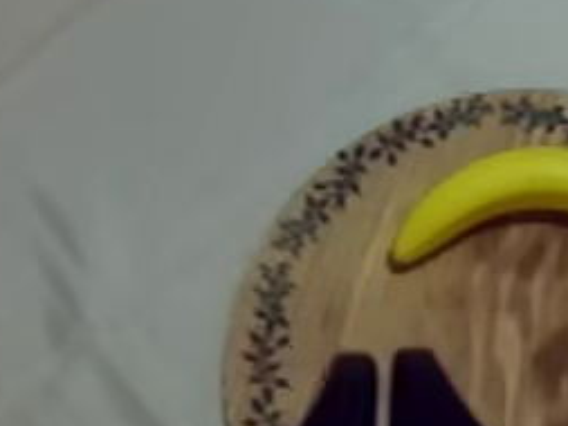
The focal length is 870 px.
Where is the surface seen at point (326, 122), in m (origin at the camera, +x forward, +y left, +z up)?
(0.532, -0.026, 0.056)

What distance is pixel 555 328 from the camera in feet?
1.384

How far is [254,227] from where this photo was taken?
0.517 m

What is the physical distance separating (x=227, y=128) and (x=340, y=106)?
0.073 meters

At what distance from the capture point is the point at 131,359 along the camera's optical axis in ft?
1.653

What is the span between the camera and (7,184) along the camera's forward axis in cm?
57.9

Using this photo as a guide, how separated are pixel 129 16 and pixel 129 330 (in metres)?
0.227

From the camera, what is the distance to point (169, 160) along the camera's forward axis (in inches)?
21.81

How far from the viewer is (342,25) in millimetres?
560

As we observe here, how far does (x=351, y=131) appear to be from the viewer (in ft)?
1.715

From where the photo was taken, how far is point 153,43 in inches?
23.62

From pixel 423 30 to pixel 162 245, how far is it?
0.698 feet

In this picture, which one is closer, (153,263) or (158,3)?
(153,263)

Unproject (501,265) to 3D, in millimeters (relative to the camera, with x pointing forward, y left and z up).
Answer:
(446, -114, -28)

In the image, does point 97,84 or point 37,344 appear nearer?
point 37,344

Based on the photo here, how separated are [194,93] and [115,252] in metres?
0.118

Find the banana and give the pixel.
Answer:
(533, 196)
